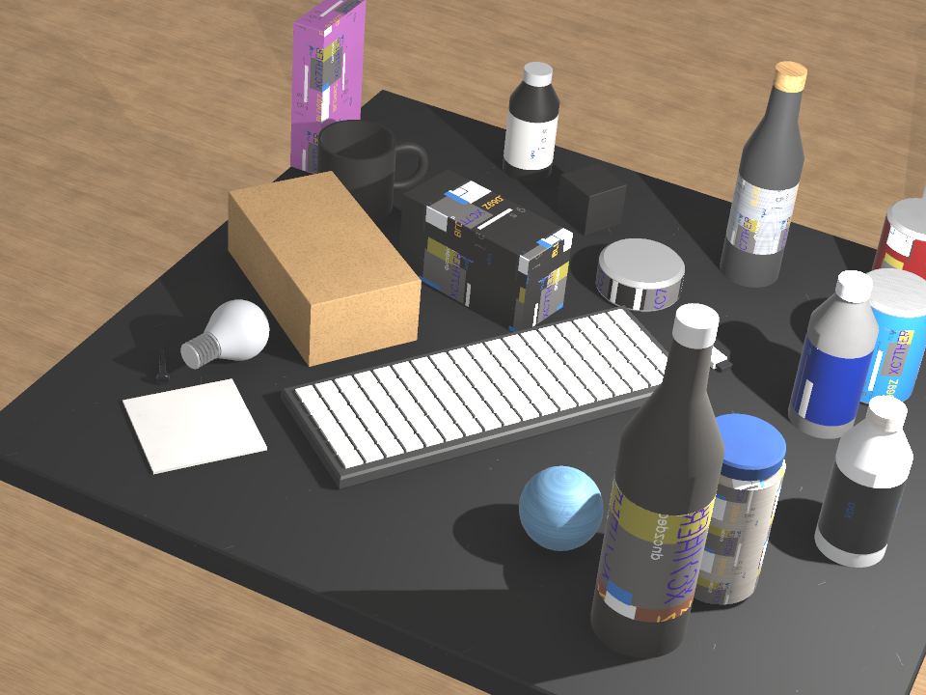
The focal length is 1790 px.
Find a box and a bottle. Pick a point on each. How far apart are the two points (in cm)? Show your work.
Box: at (484, 250), depth ≈ 168.6 cm
Bottle: at (767, 185), depth ≈ 172.9 cm
Offset across the image ≈ 28.1 cm
Depth offset = 172.9 - 168.6 = 4.3 cm
Distance = √(offset across the image² + depth offset²) = √(28.1² + 4.3²) = 28.4 cm
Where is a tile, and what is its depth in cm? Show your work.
Position in the image: (193, 426)
Edge pixels: (138, 437), (249, 413)
Size in pixels = √((249 - 138)² + (437 - 413)²) = 114 px
True size ≈ 10.0 cm
Distance = focal length · true size / size in pixels = 1790 · 10.0 / 114 = 157.0 cm
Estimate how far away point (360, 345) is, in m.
1.657
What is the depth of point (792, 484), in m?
1.565
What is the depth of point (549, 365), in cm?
164.5
